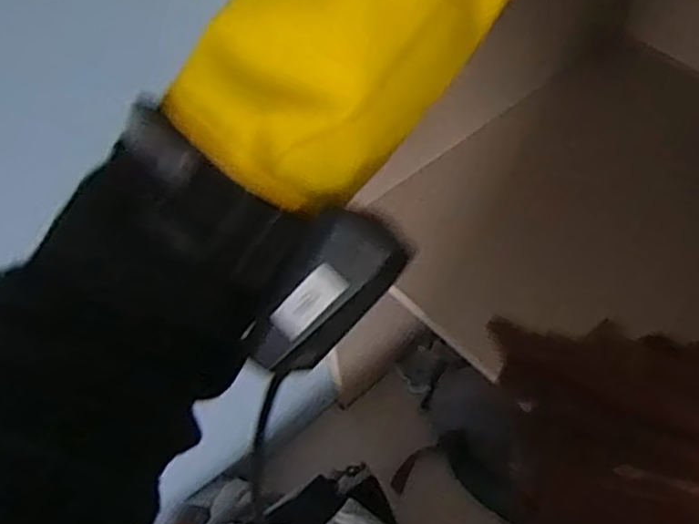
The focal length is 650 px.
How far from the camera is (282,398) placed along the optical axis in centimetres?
90.0

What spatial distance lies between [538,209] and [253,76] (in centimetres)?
64.6

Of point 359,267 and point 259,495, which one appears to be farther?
point 259,495

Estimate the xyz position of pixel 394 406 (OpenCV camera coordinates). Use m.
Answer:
(0.072, 0.233, 1.032)

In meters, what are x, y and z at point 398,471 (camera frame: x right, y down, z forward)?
(0.074, 0.314, 0.959)

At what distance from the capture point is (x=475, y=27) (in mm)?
241

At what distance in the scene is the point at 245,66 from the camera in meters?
0.22

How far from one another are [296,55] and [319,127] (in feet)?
0.08

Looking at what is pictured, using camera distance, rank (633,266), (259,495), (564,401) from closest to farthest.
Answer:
(564,401), (633,266), (259,495)

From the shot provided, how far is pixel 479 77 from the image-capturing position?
32.77 inches

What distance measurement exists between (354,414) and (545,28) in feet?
2.07

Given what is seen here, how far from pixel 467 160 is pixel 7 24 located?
507mm

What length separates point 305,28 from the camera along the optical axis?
8.52 inches

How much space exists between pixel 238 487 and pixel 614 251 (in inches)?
23.39

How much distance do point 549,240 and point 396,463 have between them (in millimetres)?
410

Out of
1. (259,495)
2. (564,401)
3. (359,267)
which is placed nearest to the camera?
(359,267)

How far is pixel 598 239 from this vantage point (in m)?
0.80

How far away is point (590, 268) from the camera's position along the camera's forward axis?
80.2 cm

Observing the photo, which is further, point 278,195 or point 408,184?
point 408,184

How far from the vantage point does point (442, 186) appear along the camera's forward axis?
796 mm

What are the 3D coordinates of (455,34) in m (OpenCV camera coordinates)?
(0.039, -0.082, 0.234)

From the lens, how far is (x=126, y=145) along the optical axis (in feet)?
0.80

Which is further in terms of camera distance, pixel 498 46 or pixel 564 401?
pixel 498 46
